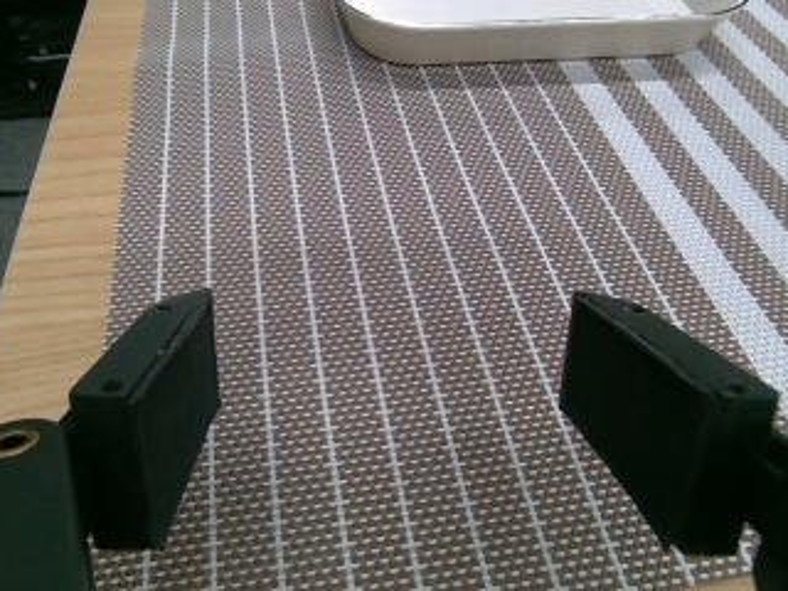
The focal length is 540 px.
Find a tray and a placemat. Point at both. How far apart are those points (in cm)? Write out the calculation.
Tray: at (412, 30), depth: about 17.5 cm
Placemat: at (392, 203), depth: about 15.4 cm
Difference across the image: about 6.1 cm
Depth difference = 17.5 - 15.4 = 2.1 cm
Distance = sqrt(difference across the image^2 + depth difference^2) = sqrt(6.1^2 + 2.1^2) = 6.5 cm
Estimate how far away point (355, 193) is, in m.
0.16
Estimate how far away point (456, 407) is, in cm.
12.0
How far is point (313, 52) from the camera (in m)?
0.20
